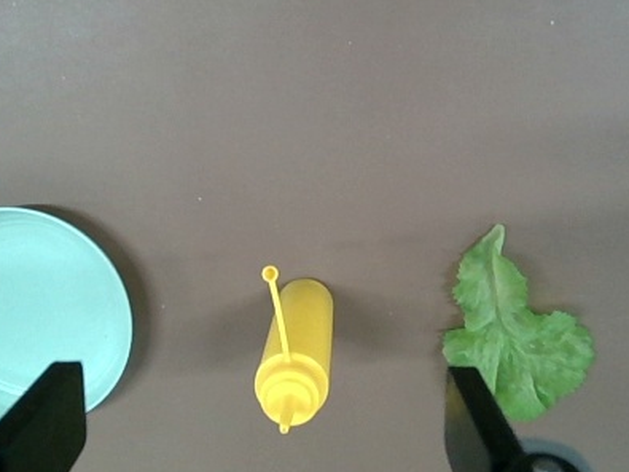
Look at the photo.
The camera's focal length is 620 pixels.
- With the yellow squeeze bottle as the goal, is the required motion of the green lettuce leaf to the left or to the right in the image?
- Left
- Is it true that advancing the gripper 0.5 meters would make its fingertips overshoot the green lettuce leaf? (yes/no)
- Yes
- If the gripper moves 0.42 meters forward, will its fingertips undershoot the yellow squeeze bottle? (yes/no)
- No
